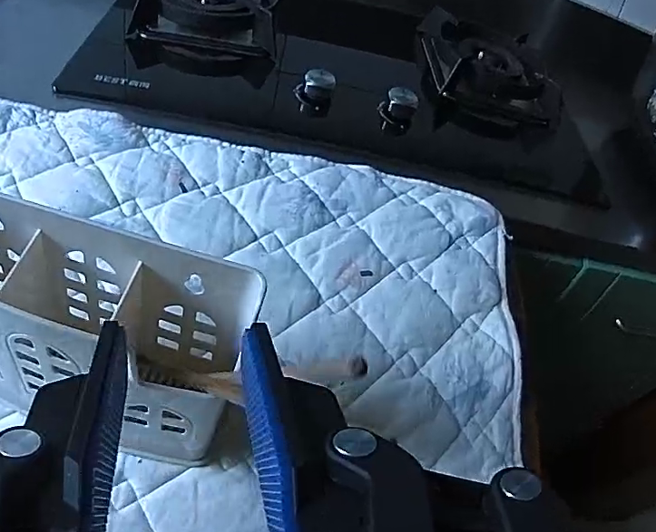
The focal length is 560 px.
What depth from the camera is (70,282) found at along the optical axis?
30.5cm

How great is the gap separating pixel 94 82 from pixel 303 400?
24.38 inches

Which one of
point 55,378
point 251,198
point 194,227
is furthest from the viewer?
point 251,198

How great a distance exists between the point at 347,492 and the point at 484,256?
1.582 feet

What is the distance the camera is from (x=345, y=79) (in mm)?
738

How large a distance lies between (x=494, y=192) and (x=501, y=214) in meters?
0.034

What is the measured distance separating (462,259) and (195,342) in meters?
0.292

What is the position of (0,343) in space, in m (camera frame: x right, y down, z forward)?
(-0.171, 0.046, 0.259)

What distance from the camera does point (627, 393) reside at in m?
0.934

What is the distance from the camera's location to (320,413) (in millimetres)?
101

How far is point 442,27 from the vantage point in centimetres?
79.7

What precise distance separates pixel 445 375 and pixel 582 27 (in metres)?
0.845

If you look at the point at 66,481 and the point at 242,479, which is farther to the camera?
the point at 242,479

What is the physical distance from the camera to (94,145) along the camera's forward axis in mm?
502

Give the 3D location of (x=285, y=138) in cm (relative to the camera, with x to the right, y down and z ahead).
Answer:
(-4.7, -14.5, 62.4)

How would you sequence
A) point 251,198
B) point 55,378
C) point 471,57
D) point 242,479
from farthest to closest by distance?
point 471,57
point 251,198
point 242,479
point 55,378

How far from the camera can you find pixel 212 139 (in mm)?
548

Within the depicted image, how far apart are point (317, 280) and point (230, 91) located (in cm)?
31.1

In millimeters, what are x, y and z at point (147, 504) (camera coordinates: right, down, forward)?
(-105, 155, 321)

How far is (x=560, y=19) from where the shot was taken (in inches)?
37.07

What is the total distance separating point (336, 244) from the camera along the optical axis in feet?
1.637

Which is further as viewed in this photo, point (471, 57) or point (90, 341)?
point (471, 57)

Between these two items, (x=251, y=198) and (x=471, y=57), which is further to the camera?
(x=471, y=57)
